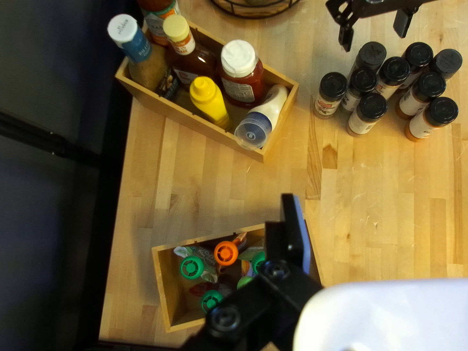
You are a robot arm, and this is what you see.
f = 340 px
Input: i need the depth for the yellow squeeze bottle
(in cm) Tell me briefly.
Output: 52.3 cm from the camera.
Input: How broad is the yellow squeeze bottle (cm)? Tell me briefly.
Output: roughly 4.0 cm
